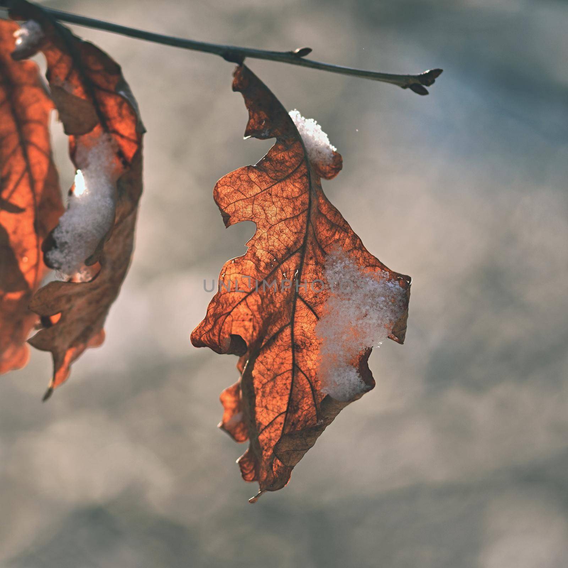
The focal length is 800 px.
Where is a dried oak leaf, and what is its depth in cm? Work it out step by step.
Pixel: (273, 311)
Endpoints: (277, 488), (280, 103)
Size in pixels = √((280 − 277)² + (488 − 103)²) = 385 px
Real size ≈ 9.5 cm
Depth = focal length × real size / size in pixels = 800 × 9.5 / 385 = 19.7 cm
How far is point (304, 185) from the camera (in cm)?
19.8
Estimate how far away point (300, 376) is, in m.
0.199
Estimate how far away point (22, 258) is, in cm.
23.0
